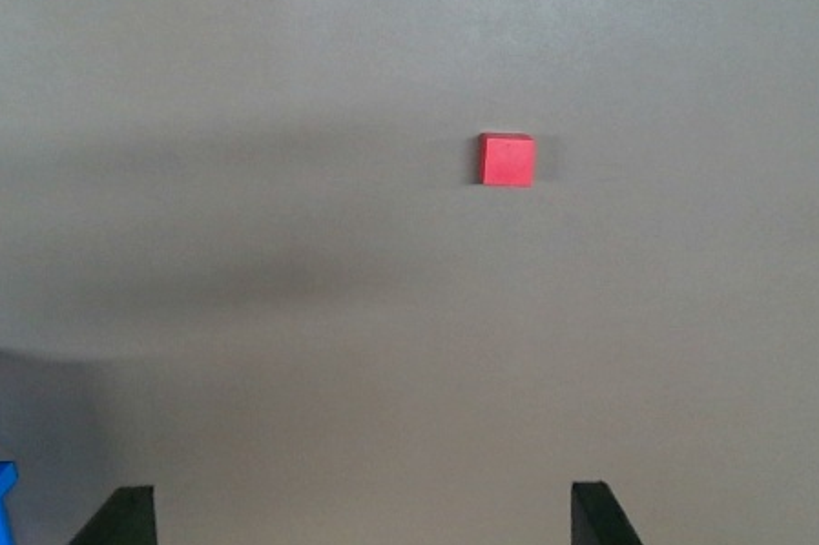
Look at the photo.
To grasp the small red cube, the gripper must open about 0.040 metres.
